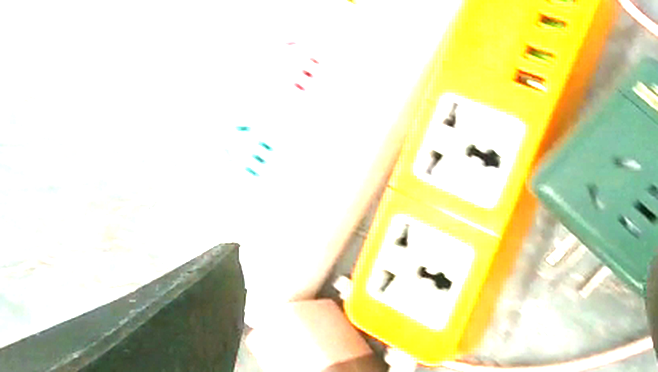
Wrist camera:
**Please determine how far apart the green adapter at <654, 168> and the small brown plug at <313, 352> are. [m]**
0.145 metres

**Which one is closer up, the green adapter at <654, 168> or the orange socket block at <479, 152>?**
the green adapter

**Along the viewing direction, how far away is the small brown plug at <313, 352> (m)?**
0.271 metres

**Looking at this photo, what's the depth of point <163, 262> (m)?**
0.367 metres

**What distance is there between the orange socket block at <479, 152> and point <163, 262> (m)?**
0.187 metres

